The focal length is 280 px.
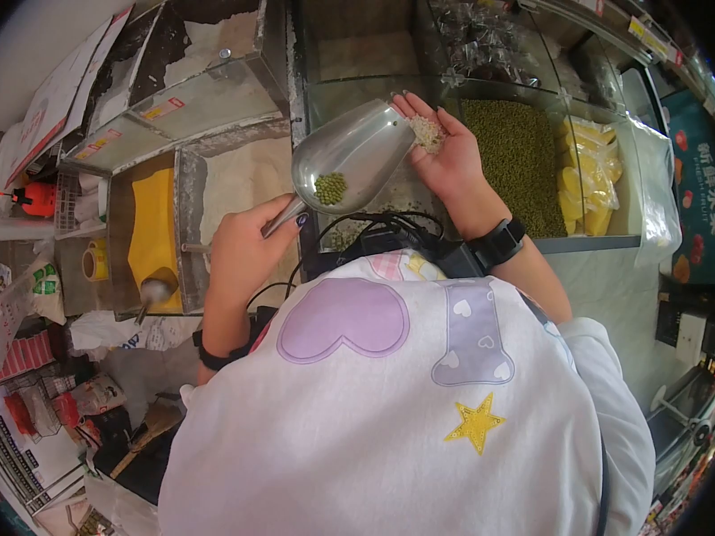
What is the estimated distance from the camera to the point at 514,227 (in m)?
0.250

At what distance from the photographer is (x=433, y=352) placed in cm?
15.2

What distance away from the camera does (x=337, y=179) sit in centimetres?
30.4

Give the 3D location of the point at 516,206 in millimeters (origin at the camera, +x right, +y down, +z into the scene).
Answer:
(366, -141, 544)

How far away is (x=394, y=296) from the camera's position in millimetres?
172

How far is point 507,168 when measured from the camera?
51.8cm

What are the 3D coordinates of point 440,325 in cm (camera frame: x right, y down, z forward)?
(5.0, 3.5, 15.9)

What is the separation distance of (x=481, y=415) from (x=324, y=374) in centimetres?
9.2

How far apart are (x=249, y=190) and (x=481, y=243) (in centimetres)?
54.0

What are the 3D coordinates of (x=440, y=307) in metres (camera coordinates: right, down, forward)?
(0.051, 0.024, 0.164)

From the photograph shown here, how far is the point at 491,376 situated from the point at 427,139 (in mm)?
266

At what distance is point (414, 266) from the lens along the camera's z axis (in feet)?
0.863

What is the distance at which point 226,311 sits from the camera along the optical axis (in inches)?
9.22

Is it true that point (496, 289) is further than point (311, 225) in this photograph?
No

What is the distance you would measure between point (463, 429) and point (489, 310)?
0.075 metres

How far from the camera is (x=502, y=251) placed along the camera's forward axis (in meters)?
0.251

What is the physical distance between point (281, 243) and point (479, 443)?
22.7 cm

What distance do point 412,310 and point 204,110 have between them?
540 mm

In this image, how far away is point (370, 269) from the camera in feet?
0.724

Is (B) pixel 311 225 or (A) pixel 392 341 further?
(B) pixel 311 225
